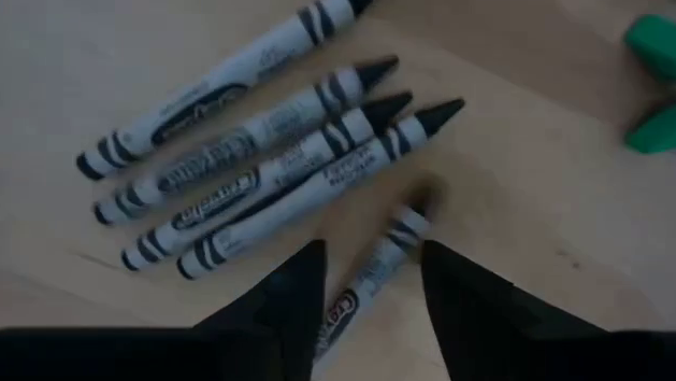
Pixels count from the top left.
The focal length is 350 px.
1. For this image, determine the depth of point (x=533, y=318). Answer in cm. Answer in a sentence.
Point (x=533, y=318) lies at roughly 5.8 cm from the camera.
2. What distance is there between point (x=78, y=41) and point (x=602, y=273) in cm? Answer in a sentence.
Point (x=602, y=273) lies at a distance from point (x=78, y=41) of about 16.2 cm.
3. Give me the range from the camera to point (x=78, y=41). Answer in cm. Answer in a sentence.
From where the picture was taken, point (x=78, y=41) is about 8.5 cm away.
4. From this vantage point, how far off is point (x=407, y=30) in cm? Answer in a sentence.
Along the camera's viewing axis, point (x=407, y=30) is 8.7 cm out.
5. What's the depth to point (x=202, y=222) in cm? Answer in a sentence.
The scene depth at point (x=202, y=222) is 9.1 cm.
